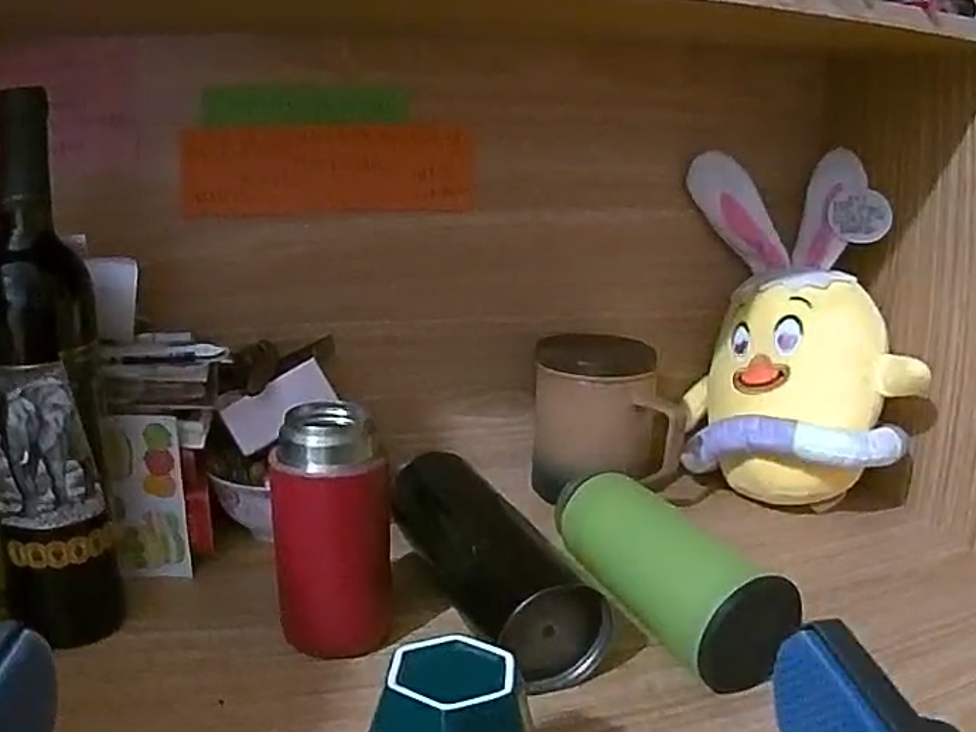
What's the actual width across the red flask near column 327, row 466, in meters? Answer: 0.058m
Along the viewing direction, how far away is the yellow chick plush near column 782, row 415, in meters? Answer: 0.574m
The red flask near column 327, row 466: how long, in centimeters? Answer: 13.4cm
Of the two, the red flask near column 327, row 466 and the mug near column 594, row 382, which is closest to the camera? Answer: the red flask
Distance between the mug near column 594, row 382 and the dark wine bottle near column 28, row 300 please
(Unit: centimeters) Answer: 37.0cm
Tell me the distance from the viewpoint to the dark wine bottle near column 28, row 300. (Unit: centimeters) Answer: 39.4cm
